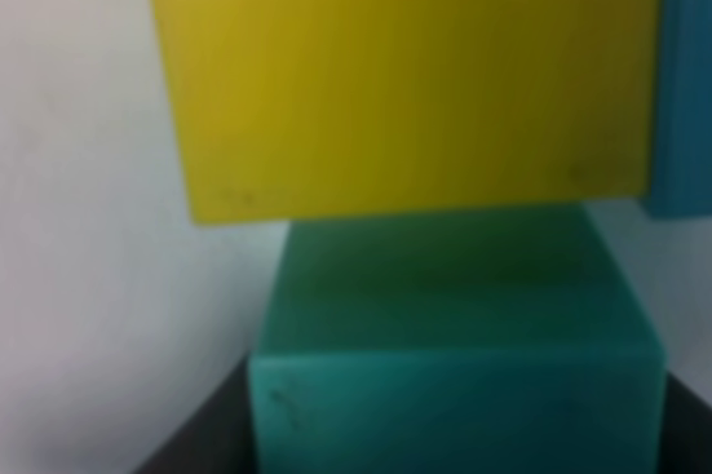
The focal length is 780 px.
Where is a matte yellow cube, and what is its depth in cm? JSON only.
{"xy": [398, 31], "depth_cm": 7.3}
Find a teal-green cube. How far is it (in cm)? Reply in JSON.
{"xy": [459, 348], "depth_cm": 8.6}
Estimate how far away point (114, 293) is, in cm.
12.1
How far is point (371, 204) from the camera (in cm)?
7.8
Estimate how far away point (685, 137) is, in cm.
7.8
